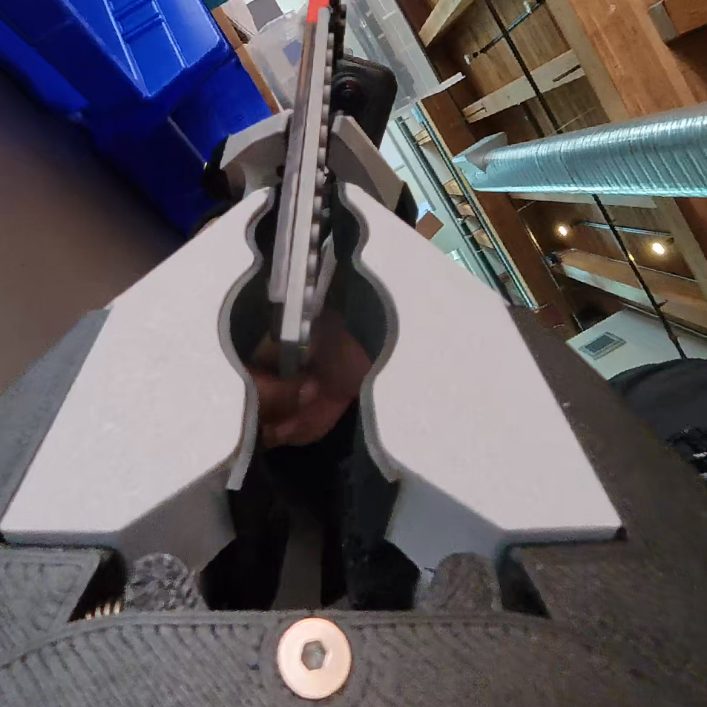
Judging by eye, point (396, 103) is 168.7 centimetres from the camera.
Looking through the camera, point (193, 518) is about 7.1 centimetres away.
The depth at point (310, 305) is 12.4 centimetres.
In camera coordinates, point (129, 639) has a depth of 5.5 centimetres.
The distance from the camera to point (93, 463) is 7.2 centimetres.
Point (521, 513) is at a depth of 7.1 centimetres.
The Euclidean distance from point (310, 305) to point (93, 463) measures 6.1 centimetres.
